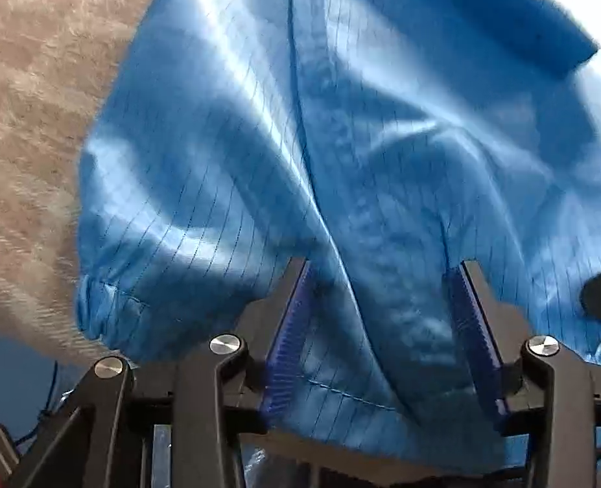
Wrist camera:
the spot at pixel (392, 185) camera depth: 133 mm
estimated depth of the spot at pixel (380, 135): 139 mm
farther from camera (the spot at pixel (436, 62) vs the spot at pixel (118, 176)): The spot at pixel (436, 62)
